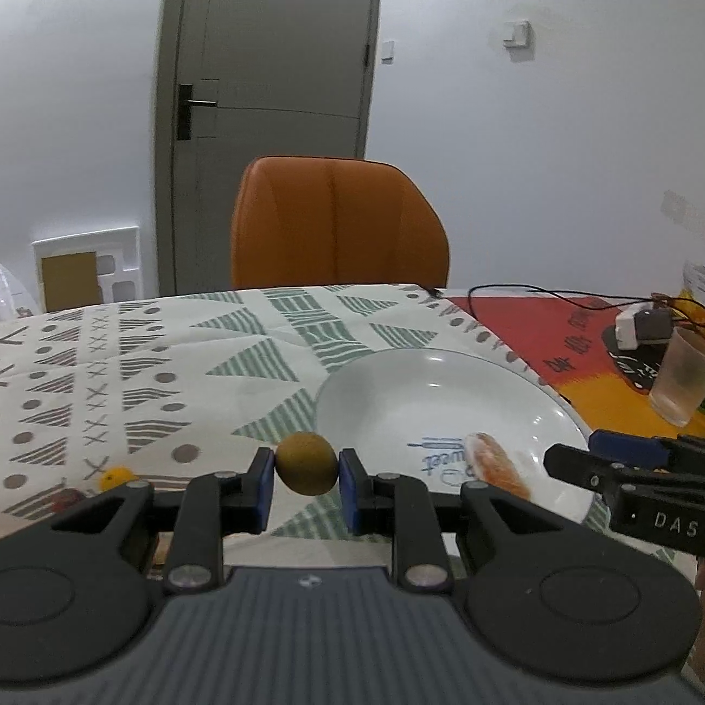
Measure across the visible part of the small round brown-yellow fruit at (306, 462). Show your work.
Physical size ≈ 2.4 cm
Edges: (306, 431), (306, 495)
Apparent size = 495 - 431 = 64 px
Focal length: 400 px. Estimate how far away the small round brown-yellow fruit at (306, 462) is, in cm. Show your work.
Depth = focal length * physical size / apparent size = 400 * 2.4 / 64 = 15.0 cm
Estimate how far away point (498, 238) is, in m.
1.05
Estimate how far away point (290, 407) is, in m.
0.32
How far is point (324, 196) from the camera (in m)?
0.77
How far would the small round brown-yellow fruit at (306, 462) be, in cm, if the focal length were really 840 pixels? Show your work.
Depth = focal length * physical size / apparent size = 840 * 2.4 / 64 = 31.5 cm
